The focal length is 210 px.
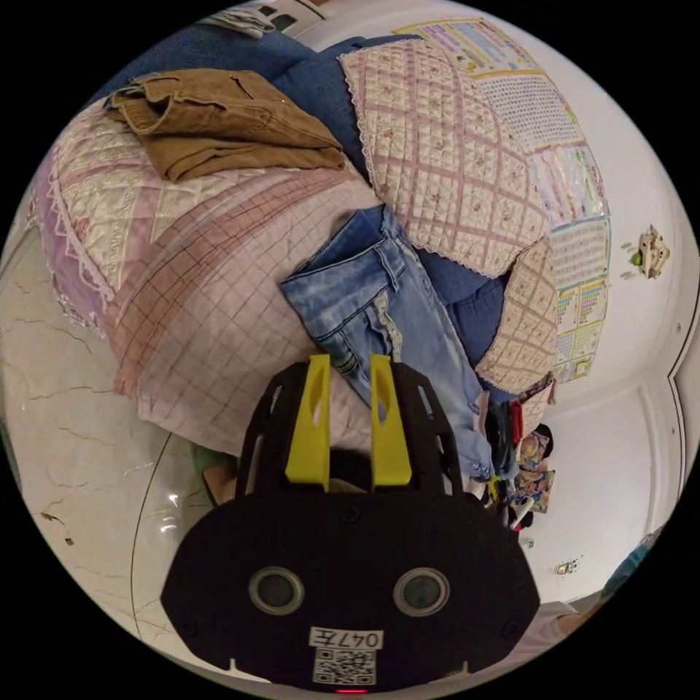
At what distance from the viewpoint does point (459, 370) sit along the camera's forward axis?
92.0cm

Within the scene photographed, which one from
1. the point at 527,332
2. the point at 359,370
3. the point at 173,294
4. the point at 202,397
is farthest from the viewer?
the point at 527,332

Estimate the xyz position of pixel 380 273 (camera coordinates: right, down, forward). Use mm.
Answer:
(61, -169, 399)

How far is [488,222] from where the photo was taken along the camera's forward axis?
0.721m

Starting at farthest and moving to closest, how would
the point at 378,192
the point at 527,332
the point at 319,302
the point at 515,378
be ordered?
1. the point at 515,378
2. the point at 527,332
3. the point at 378,192
4. the point at 319,302

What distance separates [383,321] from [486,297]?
3.479 feet

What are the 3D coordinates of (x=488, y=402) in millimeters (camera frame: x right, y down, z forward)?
(1110, 382, 1425)

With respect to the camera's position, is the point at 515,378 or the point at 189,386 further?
the point at 515,378

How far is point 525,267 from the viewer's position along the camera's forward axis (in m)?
0.902

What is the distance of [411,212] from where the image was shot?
716mm

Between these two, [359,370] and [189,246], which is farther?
[359,370]

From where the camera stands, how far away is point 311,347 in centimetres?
28.6

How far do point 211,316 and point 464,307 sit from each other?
1286 millimetres

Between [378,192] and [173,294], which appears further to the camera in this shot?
[378,192]

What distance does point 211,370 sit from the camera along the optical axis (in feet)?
0.652

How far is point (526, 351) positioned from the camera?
1.253m

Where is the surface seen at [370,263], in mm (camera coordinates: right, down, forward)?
(37, -177, 372)

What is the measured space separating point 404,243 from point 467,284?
510mm

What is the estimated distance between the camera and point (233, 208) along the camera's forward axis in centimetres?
22.2

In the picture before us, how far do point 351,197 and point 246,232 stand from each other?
0.405 metres

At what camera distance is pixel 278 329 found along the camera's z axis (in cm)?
25.4

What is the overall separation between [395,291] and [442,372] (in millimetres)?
397

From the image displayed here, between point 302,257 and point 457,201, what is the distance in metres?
0.819
